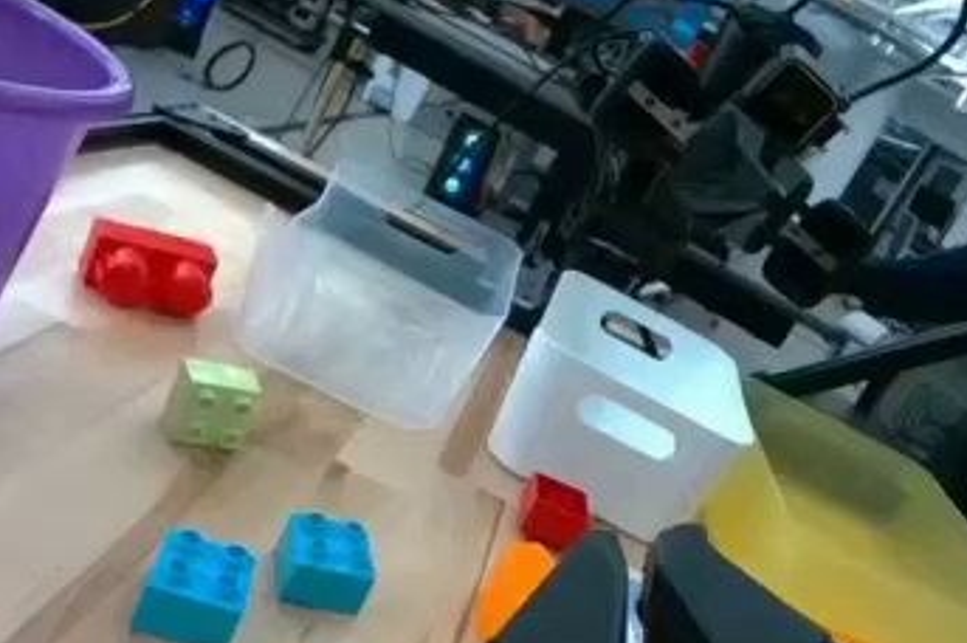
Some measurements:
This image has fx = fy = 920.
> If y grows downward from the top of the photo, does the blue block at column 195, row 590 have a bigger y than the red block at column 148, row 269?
yes
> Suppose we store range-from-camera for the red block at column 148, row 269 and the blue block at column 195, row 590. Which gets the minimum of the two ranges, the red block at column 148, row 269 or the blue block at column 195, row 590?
the blue block
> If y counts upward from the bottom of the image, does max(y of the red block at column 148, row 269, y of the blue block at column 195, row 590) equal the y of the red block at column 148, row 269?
yes
